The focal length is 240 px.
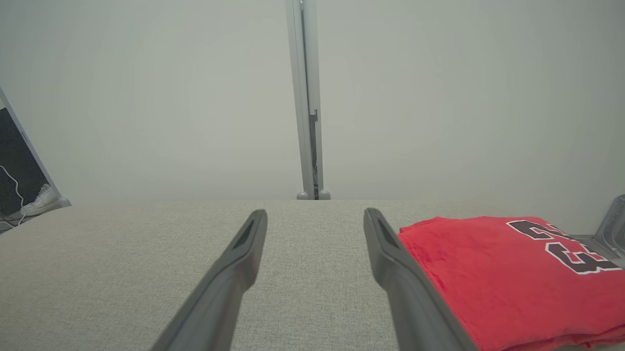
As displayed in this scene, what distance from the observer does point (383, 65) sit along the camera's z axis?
2.066 ft

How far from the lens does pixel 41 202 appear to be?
4.052 ft

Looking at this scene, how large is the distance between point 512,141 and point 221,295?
877mm

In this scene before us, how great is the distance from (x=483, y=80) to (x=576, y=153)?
376 mm

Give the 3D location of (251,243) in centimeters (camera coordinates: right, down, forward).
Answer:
(-2.2, 1.8, 8.7)

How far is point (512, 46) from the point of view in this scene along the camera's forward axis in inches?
22.50

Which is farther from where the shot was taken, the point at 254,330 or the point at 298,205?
the point at 298,205

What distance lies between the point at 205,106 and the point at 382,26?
1.771 ft

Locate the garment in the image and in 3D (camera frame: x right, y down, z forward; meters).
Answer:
[513,273], at (0.198, 0.077, 0.226)

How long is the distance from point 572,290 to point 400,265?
251 millimetres

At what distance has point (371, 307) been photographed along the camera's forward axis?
263 millimetres

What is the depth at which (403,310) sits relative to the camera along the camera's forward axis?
2.59 inches

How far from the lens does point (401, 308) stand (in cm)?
6.7

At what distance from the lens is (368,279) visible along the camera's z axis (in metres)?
0.30

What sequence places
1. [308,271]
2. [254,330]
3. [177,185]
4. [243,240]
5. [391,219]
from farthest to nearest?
[177,185], [391,219], [308,271], [254,330], [243,240]

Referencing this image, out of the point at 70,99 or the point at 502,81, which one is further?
the point at 70,99

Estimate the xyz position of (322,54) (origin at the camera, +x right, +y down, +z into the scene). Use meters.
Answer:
(0.031, -0.376, 0.637)

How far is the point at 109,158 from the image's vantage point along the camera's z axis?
32.96 inches
